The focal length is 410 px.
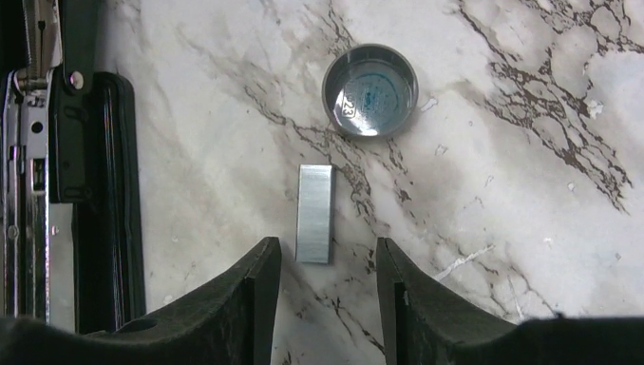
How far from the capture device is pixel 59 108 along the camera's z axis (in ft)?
0.46

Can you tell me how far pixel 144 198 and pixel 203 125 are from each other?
3.7cm

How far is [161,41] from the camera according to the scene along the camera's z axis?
0.544 ft

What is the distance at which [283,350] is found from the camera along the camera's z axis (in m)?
0.15

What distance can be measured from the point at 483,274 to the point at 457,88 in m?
0.07

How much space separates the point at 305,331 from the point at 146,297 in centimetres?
6.4

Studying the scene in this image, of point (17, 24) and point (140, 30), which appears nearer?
point (17, 24)

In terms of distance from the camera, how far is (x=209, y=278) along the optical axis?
160 millimetres

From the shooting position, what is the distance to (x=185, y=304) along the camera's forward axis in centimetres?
8.8

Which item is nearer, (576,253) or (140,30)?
(576,253)

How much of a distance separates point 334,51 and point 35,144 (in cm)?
10.7

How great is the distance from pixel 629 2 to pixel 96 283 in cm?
21.7

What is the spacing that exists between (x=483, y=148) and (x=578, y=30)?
0.06 metres

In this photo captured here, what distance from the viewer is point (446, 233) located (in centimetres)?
14.9

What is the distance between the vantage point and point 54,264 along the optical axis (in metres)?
0.14

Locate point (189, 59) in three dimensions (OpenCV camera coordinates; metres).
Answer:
(-0.051, -0.048, 0.164)

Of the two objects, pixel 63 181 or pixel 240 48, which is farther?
pixel 240 48

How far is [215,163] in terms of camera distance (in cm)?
16.1

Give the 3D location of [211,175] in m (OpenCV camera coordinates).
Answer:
(-0.042, -0.003, 0.161)

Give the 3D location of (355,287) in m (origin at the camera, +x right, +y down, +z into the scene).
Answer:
(0.013, 0.039, 0.152)

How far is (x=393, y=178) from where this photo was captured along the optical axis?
152 millimetres
